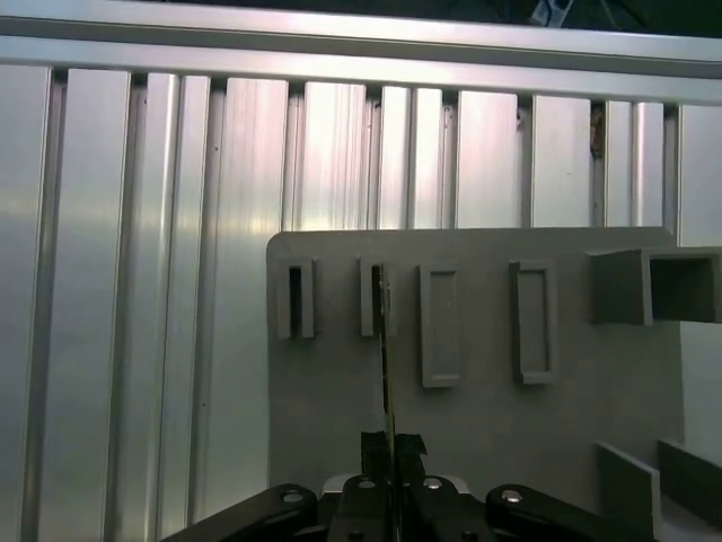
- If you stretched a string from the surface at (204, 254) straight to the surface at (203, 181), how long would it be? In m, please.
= 0.037
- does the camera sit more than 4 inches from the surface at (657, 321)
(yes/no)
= Yes
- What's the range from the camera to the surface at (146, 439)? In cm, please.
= 21.8
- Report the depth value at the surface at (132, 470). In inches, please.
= 8.5
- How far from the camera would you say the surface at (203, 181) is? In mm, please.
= 225
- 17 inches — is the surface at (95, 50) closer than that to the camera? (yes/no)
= Yes
